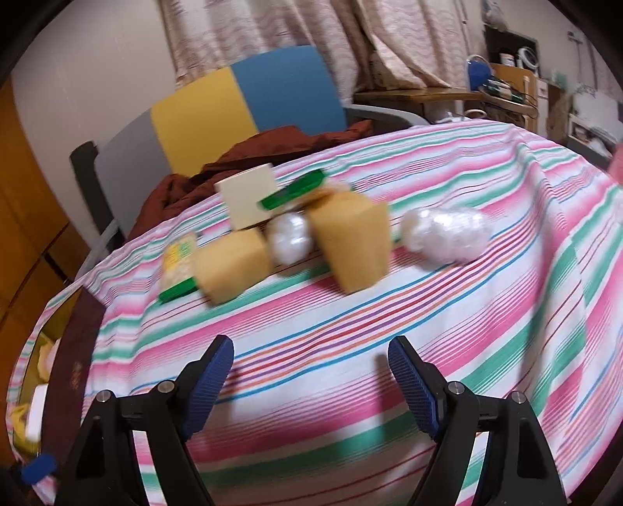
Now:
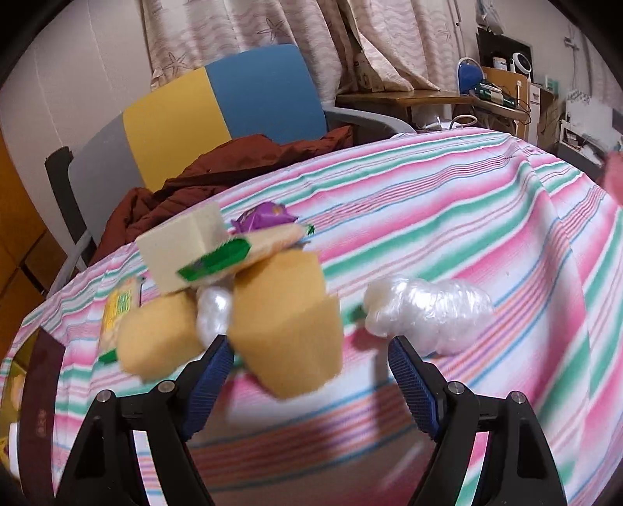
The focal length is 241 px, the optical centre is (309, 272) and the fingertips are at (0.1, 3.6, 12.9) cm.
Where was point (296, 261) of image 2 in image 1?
[351, 196]
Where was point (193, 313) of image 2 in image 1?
[264, 240]
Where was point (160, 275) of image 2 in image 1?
[237, 211]
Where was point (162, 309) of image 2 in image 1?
[237, 238]
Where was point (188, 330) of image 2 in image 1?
[262, 251]
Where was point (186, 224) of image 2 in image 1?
[261, 171]
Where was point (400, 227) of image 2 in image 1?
[421, 188]
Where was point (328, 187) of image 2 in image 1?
[359, 163]
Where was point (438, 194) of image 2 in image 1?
[449, 167]
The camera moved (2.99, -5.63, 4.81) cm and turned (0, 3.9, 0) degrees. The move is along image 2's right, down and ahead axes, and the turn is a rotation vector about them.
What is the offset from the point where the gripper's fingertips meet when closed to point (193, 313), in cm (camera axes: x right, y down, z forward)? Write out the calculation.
Match in image 1: (264, 240)
Lens distortion: too large to triangulate
Depth: about 14.6 cm
Right of the camera: about -7.8 cm
Down from the camera: about 2.7 cm
Offset = (right, down, depth) - fingertips = (-7.8, 2.7, 14.6) - (0.1, 3.6, 12.9) = (-7.9, -0.9, 1.7) cm
If I closed now, would that point be between the fingertips? no
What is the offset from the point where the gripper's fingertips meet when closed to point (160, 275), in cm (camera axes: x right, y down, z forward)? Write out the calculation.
Match in image 1: (237, 211)
Lens distortion: too large to triangulate
Depth: about 15.3 cm
Right of the camera: about -11.1 cm
Down from the camera: about 0.2 cm
Offset = (right, down, depth) - fingertips = (-11.1, 0.2, 15.3) - (0.1, 3.6, 12.9) = (-11.2, -3.4, 2.4) cm
If I closed now, would that point be between the fingertips? no
